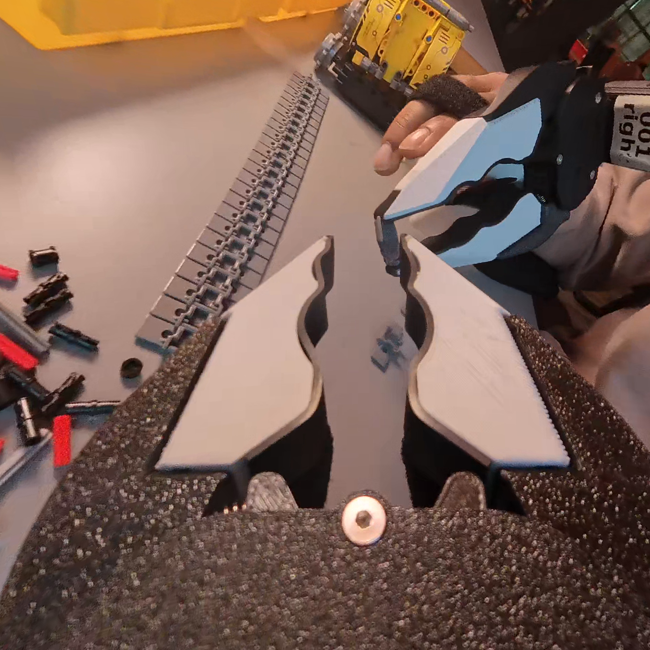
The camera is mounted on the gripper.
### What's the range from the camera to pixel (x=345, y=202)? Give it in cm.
~29 cm

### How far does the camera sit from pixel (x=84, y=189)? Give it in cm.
~19 cm

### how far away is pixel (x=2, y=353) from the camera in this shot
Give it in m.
~0.15 m

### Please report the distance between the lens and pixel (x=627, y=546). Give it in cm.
~5 cm

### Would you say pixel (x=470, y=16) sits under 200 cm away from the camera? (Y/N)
Y

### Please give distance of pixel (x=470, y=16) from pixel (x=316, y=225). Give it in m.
~0.85 m

